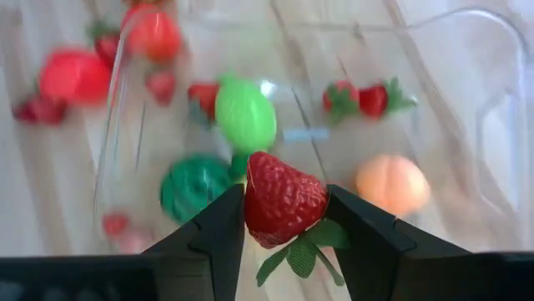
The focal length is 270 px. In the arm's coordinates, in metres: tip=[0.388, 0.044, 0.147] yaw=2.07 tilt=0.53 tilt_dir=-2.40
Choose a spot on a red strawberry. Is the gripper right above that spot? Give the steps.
Red strawberry: at (284, 196)
Going straight down, the gripper lands at: (292, 196)
Gap right in the image ≈ -0.002 m
Gap up in the image ≈ 0.000 m
Image right, in the arm's axes = (cos(yaw), sin(yaw)) = (cos(2.07), sin(2.07)) = (-0.479, 0.878)
Image up, in the arm's axes = (-sin(yaw), cos(yaw)) = (-0.878, -0.479)
Move = gap right * image right + gap up * image up = -0.002 * (-0.479, 0.878) + 0.000 * (-0.878, -0.479) = (0.001, -0.002) m
Target = tip + move = (0.388, 0.044) + (0.001, -0.002) = (0.389, 0.042) m
Length of the move = sqrt(0.001^2 + (-0.002)^2) = 0.002 m
Lined up (within 0.02 m)? 0.002 < 0.02, so yes
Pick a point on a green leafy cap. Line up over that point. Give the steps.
Green leafy cap: at (300, 256)
Going straight down, the gripper lands at: (292, 196)
Gap right in the image ≈ 0.003 m
Gap up in the image ≈ -0.021 m
Image right, in the arm's axes = (cos(yaw), sin(yaw)) = (cos(2.07), sin(2.07)) = (-0.479, 0.878)
Image up, in the arm's axes = (-sin(yaw), cos(yaw)) = (-0.878, -0.479)
Move = gap right * image right + gap up * image up = 0.003 * (-0.479, 0.878) + (-0.021) * (-0.878, -0.479) = (0.017, 0.013) m
Target = tip + move = (0.388, 0.044) + (0.017, 0.013) = (0.405, 0.057) m
Length of the move = sqrt(0.017^2 + 0.013^2) = 0.021 m
Lined up already (within 0.02 m)? 0.021 >= 0.02, so no
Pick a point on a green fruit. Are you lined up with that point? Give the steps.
Green fruit: at (245, 113)
Going straight down, the gripper lands at: (292, 196)
Gap right in the image ≈ -0.042 m
Gap up in the image ≈ 0.066 m
Image right, in the arm's axes = (cos(yaw), sin(yaw)) = (cos(2.07), sin(2.07)) = (-0.479, 0.878)
Image up, in the arm's axes = (-sin(yaw), cos(yaw)) = (-0.878, -0.479)
Move = gap right * image right + gap up * image up = -0.042 * (-0.479, 0.878) + 0.066 * (-0.878, -0.479) = (-0.038, -0.068) m
Target = tip + move = (0.388, 0.044) + (-0.038, -0.068) = (0.350, -0.024) m
Length of the move = sqrt((-0.038)^2 + (-0.068)^2) = 0.078 m
Lined up (within 0.02 m)? 0.078 >= 0.02, so no
